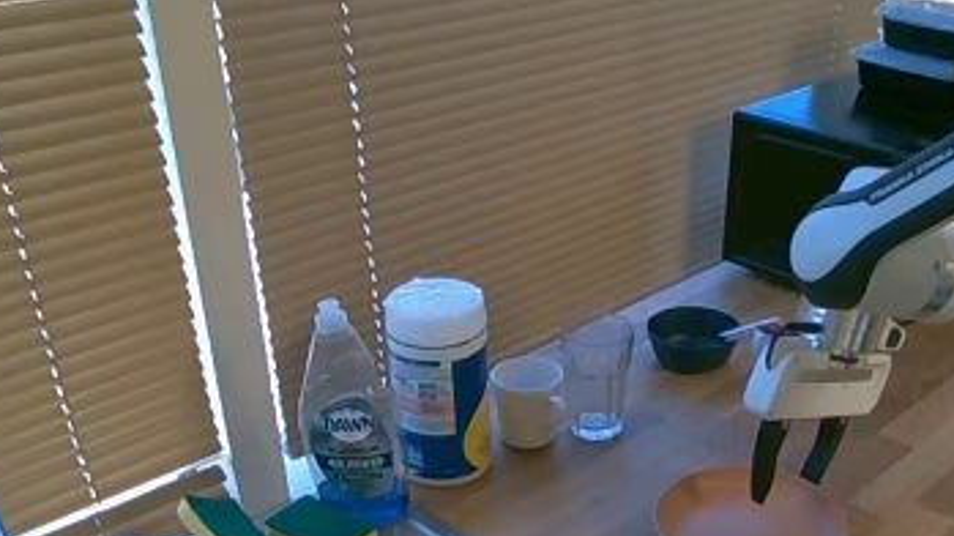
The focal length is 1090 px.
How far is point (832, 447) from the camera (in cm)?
116.8
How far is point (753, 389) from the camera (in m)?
1.06
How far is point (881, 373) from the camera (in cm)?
115.7
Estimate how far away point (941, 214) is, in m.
0.85
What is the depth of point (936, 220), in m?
0.86
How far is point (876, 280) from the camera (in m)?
0.93
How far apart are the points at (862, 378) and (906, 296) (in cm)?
20.0
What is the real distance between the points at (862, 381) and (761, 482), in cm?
15.4
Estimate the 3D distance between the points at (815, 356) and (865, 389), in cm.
11.6
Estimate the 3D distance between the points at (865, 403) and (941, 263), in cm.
24.1
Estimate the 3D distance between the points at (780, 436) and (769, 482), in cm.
5.2
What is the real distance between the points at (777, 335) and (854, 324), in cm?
7.9
